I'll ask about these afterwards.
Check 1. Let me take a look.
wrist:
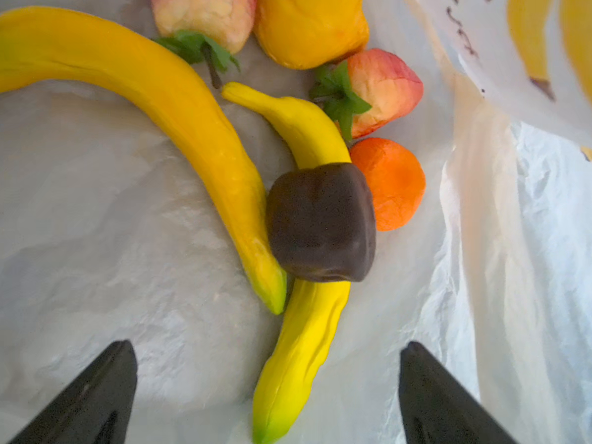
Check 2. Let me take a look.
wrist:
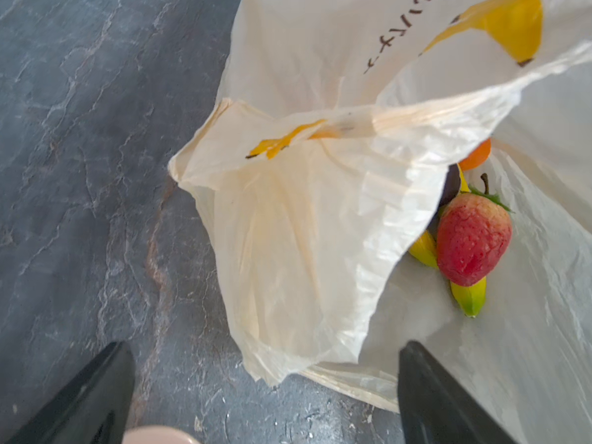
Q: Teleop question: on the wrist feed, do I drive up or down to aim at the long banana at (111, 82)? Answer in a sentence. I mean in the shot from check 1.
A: It's up.
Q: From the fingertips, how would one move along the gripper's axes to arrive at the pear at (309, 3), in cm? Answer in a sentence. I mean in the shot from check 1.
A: Head 2.5 cm right, 8.5 cm up and 12.0 cm forward.
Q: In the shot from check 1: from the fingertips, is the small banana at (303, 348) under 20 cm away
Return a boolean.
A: true
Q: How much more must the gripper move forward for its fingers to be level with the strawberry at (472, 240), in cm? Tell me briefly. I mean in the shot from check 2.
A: Around 15.2 cm to go.
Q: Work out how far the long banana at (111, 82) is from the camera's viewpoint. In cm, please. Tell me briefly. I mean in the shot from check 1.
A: 14.3 cm.
